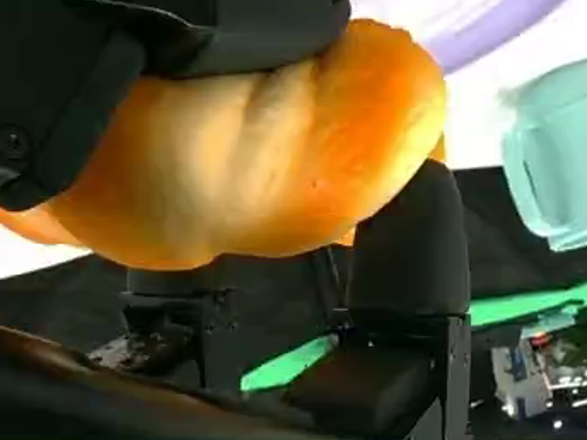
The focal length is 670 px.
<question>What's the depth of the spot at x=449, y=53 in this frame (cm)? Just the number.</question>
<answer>26.9</answer>
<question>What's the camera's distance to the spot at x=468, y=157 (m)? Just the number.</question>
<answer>0.514</answer>
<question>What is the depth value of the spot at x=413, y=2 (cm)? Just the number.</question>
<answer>25.4</answer>
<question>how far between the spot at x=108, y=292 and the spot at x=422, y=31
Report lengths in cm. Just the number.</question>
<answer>61.5</answer>
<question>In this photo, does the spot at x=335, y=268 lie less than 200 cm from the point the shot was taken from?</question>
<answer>yes</answer>
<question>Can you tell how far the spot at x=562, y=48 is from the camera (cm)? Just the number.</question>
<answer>35.4</answer>
